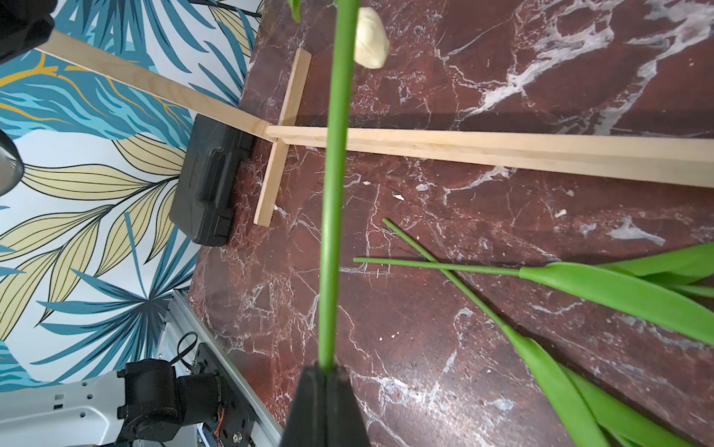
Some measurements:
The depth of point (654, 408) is 0.217 m.
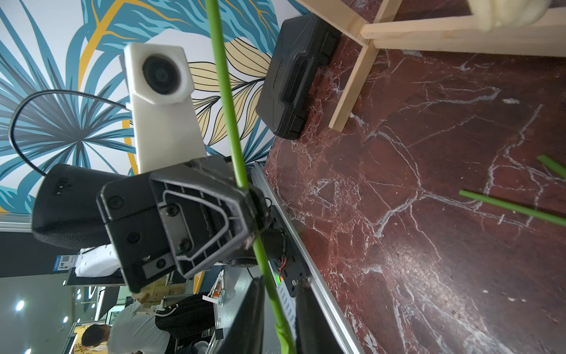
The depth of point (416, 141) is 0.245 m.
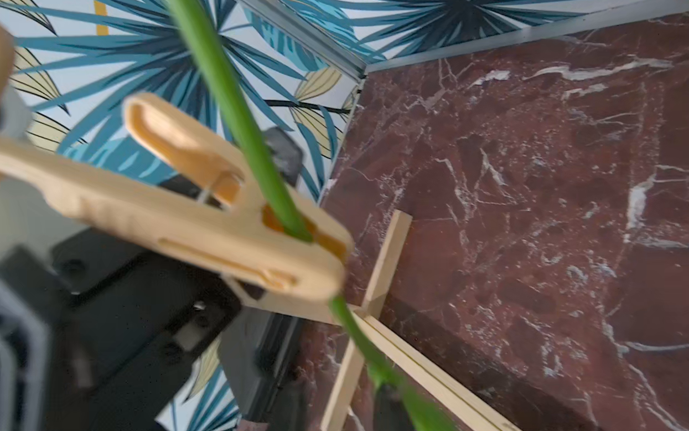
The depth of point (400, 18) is 0.540 m.
